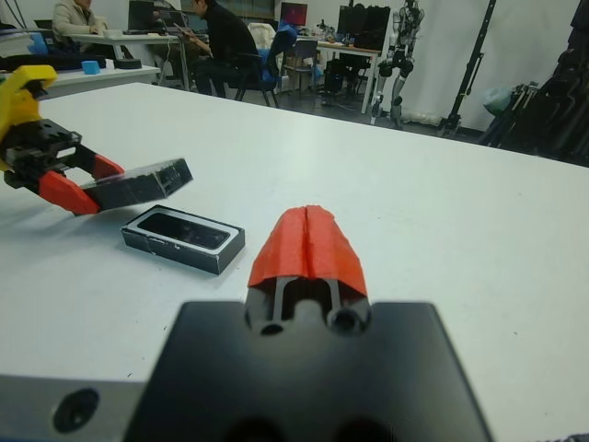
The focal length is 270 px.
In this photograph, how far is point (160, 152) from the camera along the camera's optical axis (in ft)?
1.45

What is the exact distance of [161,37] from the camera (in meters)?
2.35

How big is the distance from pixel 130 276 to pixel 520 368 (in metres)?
0.32

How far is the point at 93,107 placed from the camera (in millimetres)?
605

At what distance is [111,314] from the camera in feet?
0.68

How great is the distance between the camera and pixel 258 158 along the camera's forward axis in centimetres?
45.2

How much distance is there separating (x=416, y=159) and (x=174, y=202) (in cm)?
40.9

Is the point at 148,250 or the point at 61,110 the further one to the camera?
the point at 61,110

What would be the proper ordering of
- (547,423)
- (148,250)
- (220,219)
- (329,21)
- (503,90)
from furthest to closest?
(329,21) > (503,90) > (220,219) > (148,250) > (547,423)

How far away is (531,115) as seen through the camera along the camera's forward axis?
1606 mm

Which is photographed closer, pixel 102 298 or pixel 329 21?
pixel 102 298

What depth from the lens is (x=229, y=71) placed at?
7.282ft

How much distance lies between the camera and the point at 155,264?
251mm

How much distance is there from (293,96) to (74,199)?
12.013 ft

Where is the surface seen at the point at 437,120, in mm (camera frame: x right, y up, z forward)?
(1482, 1309, 3031)

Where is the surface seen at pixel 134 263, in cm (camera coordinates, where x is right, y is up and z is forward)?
(-15.4, -2.3, 25.0)

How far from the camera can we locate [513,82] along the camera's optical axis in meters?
2.64

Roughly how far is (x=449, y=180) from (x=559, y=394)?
0.33m

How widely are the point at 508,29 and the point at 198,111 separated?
3.26m

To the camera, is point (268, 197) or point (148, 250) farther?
point (268, 197)

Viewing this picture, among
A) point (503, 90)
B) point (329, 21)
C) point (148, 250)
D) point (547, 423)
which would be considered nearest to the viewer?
point (547, 423)

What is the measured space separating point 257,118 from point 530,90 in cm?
281.9

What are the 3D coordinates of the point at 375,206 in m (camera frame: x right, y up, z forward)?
(0.094, 0.042, 0.360)
